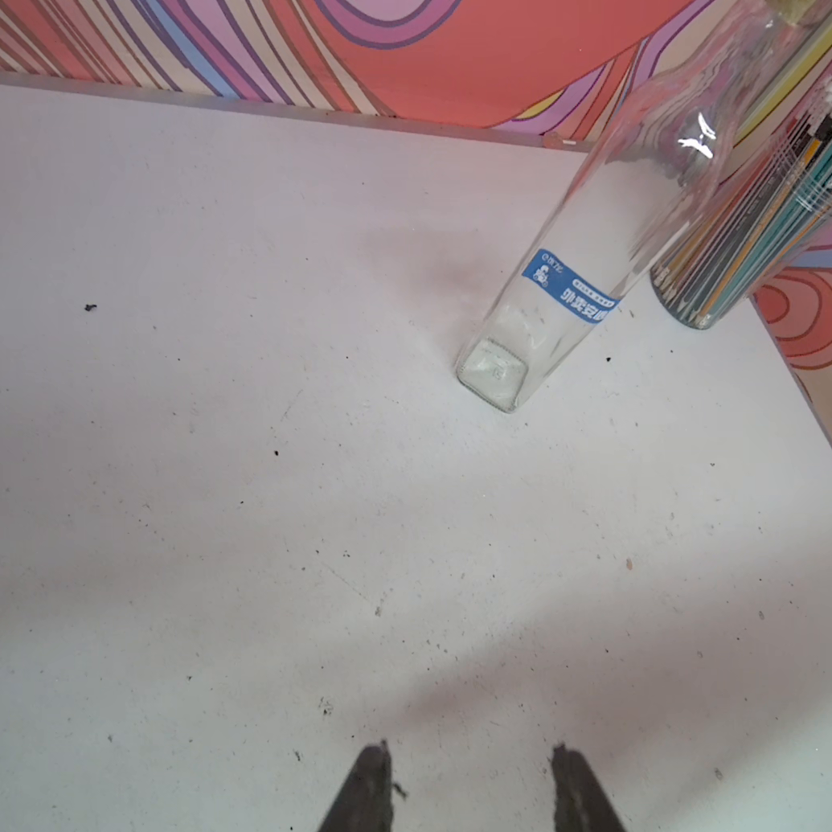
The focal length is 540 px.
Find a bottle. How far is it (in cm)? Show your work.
Position in the image: (645, 182)
Edges: (589, 154), (693, 221)
Span in pixels = sqrt((693 - 589)**2 + (221 - 154)**2) = 124 px
Actual span ~ 5.8 cm
Depth = focal length * actual span / span in pixels = 540 * 5.8 / 124 = 25.3 cm
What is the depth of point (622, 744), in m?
0.33
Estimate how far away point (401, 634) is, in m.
0.30
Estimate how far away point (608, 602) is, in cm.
36.5
